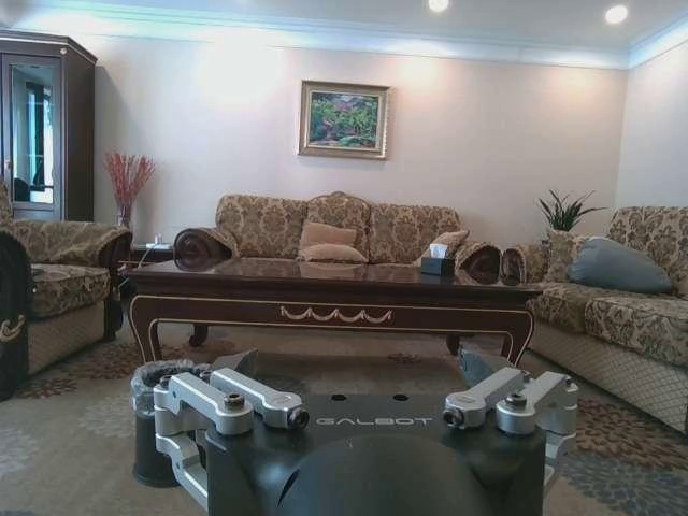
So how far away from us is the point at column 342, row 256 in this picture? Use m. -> 2.910 meters
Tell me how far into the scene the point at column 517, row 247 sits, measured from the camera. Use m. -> 2.638 meters
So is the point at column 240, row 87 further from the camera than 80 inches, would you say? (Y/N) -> Y
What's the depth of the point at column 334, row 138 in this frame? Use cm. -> 374.9 centimeters
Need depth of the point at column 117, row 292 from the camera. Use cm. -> 241.2 centimeters
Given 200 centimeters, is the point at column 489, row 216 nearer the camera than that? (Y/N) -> N
